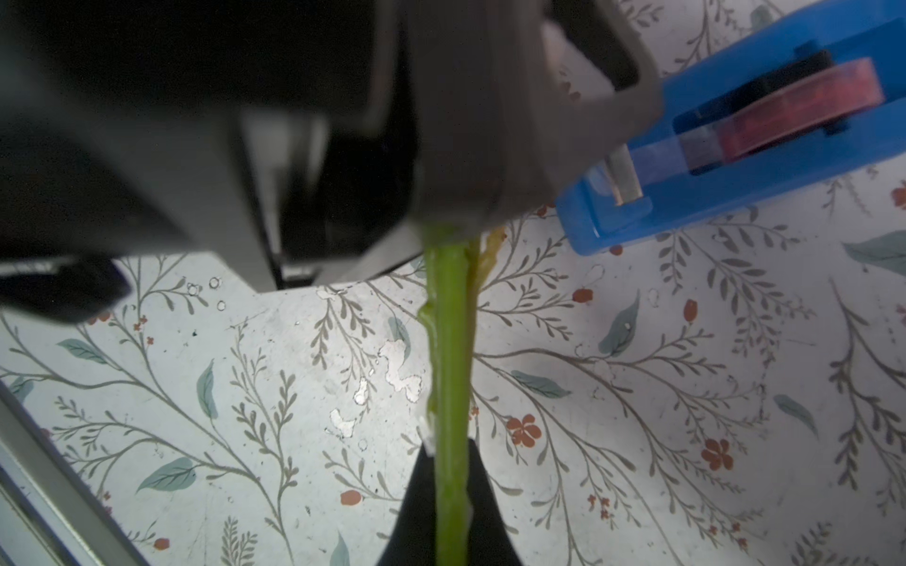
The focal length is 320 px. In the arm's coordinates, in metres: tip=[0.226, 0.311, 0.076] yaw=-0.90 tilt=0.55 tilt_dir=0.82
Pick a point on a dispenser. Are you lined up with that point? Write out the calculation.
Dispenser: pixel (736, 195)
Spot straight below the gripper: (461, 398)
Gap right in the image ≈ 0.100 m
Gap up in the image ≈ 0.080 m
Image right, in the arm's axes = (cos(yaw), sin(yaw)) = (cos(-0.90), sin(-0.90)) = (0.622, -0.783)
Image up, in the arm's axes = (-sin(yaw), cos(yaw)) = (0.783, 0.622)
Move = gap right * image right + gap up * image up = 0.100 * (0.622, -0.783) + 0.080 * (0.783, 0.622) = (0.125, -0.029) m
New position = tip + move = (0.226, 0.311) + (0.125, -0.029) = (0.351, 0.282) m
Distance to move = sqrt(0.125^2 + (-0.029)^2) = 0.128 m
Lined up (within 0.02 m)? 0.128 >= 0.02, so no
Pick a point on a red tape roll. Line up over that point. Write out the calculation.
Red tape roll: pixel (804, 104)
Spot straight below the gripper: (461, 398)
Gap right in the image ≈ 0.109 m
Gap up in the image ≈ 0.101 m
Image right, in the arm's axes = (cos(yaw), sin(yaw)) = (cos(-0.90), sin(-0.90)) = (0.622, -0.783)
Image up, in the arm's axes = (-sin(yaw), cos(yaw)) = (0.783, 0.622)
Move = gap right * image right + gap up * image up = 0.109 * (0.622, -0.783) + 0.101 * (0.783, 0.622) = (0.147, -0.023) m
New position = tip + move = (0.226, 0.311) + (0.147, -0.023) = (0.373, 0.288) m
Distance to move = sqrt(0.147^2 + (-0.023)^2) = 0.149 m
Lined up to begin with (within 0.02 m)? 0.149 >= 0.02, so no
